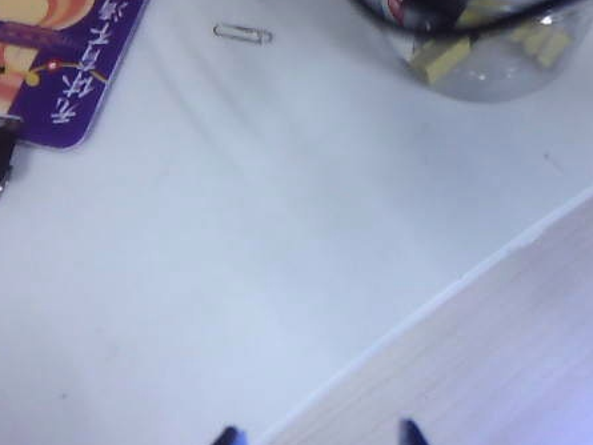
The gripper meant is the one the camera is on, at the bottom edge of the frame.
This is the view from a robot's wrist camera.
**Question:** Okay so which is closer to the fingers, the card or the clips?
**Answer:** clips

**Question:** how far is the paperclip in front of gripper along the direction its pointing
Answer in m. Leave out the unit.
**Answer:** 0.223

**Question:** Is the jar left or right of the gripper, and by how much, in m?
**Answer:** right by 0.069

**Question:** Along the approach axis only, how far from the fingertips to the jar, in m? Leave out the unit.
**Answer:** 0.217

